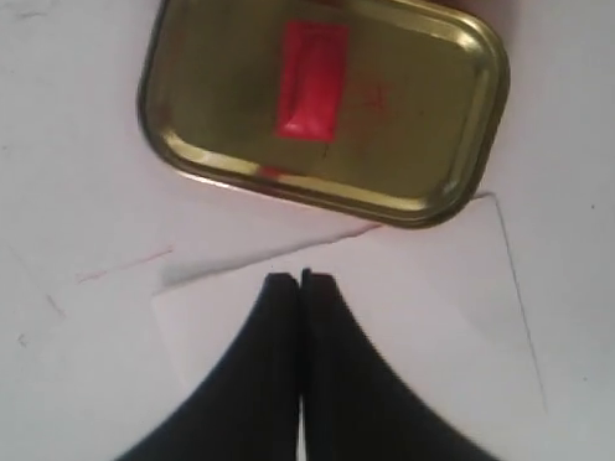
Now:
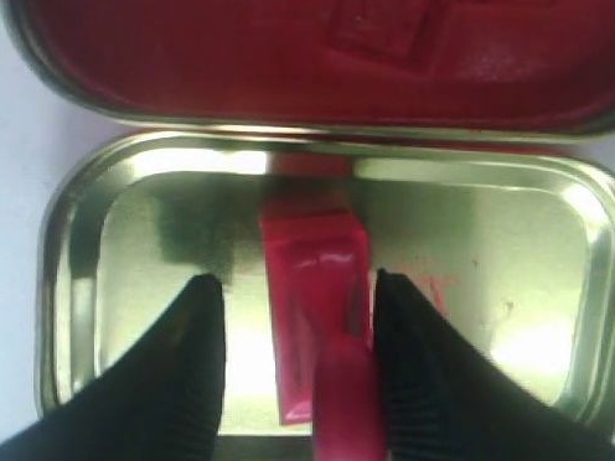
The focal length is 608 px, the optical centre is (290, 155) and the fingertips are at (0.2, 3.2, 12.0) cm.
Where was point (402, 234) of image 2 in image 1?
[367, 52]
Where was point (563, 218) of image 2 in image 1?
[461, 59]
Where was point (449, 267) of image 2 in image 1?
[390, 79]
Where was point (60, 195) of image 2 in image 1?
out of view
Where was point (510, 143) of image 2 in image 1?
out of view
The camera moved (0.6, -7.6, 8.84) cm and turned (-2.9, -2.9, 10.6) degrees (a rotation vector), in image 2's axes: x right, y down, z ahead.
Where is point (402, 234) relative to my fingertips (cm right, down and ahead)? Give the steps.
In image 1: (367, 52)
Lens distortion: small
Corrected for the turn = (367, 52) rotated by (2.9, 2.9, -10.6) degrees = (376, 4)
Shift in y = 4 - 234 = -230 px
Pixels from centre = 4 - 155 = -151 px
Depth = (focal length * move down - pixels from centre * move ahead) / shift = (608 * (-7.6) - (-151) * 8.84) / (-230) = (-4620.8 - (-1334.84)) / (-230) = -3285.96 / (-230) = 14.3 cm
Right of the camera = (x - centre x) * depth / focal length = (402 - 290) * 14.3 / 608 = 2.6 cm
Down from the camera = (y - centre y) * depth / focal length = (234 - 155) * 14.3 / 608 = 1.9 cm
Offset = (right, down, depth) - fingertips = (2.6, 1.9, 14.3) - (0.2, 3.2, 12.0) = (2.4, -1.3, 2.3) cm
Between the fingers? no
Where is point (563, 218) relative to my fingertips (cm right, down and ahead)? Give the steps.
In image 1: (461, 59)
Lens distortion: small
Corrected for the turn = (461, 59) rotated by (2.9, 2.9, -10.6) degrees = (472, -8)
Shift in y = -8 - 218 = -226 px
Pixels from centre = -8 - 155 = -163 px
Depth = (focal length * move down - pixels from centre * move ahead) / shift = (608 * (-7.6) - (-163) * 8.84) / (-226) = (-4620.8 - (-1440.92)) / (-226) = -3179.88 / (-226) = 14.1 cm
Right of the camera = (x - centre x) * depth / focal length = (563 - 290) * 14.1 / 608 = 6.3 cm
Down from the camera = (y - centre y) * depth / focal length = (218 - 155) * 14.1 / 608 = 1.5 cm
Offset = (right, down, depth) - fingertips = (6.3, 1.5, 14.1) - (0.2, 3.2, 12.0) = (6.1, -1.7, 2.1) cm
Between the fingers? no
